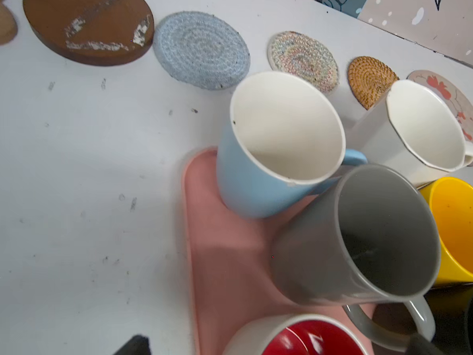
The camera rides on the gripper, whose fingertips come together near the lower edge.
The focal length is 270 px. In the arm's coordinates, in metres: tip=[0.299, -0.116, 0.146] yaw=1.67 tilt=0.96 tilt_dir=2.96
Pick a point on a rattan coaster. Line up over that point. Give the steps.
Rattan coaster: pixel (201, 49)
Going straight down, the gripper lands at: (208, 339)
Offset right in the image ≈ -0.036 m
Offset up in the image ≈ 0.277 m
Image right, in the arm's axes = (cos(yaw), sin(yaw)) = (cos(1.67), sin(1.67)) = (-0.099, 0.995)
Image up, in the arm's axes = (-sin(yaw), cos(yaw)) = (-0.995, -0.099)
Move = offset right · image right + offset up · image up = -0.036 · (-0.099, 0.995) + 0.277 · (-0.995, -0.099) = (-0.272, -0.063) m
Goal = tip + move = (0.299, -0.116) + (-0.272, -0.063) = (0.027, -0.179) m
Distance to move = √((-0.272)² + (-0.063)²) = 0.279 m
Lined up before moving (within 0.02 m)? 0.279 ≥ 0.02, so no
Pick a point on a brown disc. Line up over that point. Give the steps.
Brown disc: pixel (90, 17)
Going straight down, the gripper lands at: (208, 339)
Offset right in the image ≈ -0.143 m
Offset up in the image ≈ 0.264 m
Image right, in the arm's axes = (cos(yaw), sin(yaw)) = (cos(1.67), sin(1.67)) = (-0.099, 0.995)
Image up, in the arm's axes = (-sin(yaw), cos(yaw)) = (-0.995, -0.099)
Move = offset right · image right + offset up · image up = -0.143 · (-0.099, 0.995) + 0.264 · (-0.995, -0.099) = (-0.249, -0.168) m
Goal = tip + move = (0.299, -0.116) + (-0.249, -0.168) = (0.050, -0.284) m
Distance to move = √((-0.249)² + (-0.168)²) = 0.300 m
Lined up before moving (within 0.02 m)? 0.300 ≥ 0.02, so no
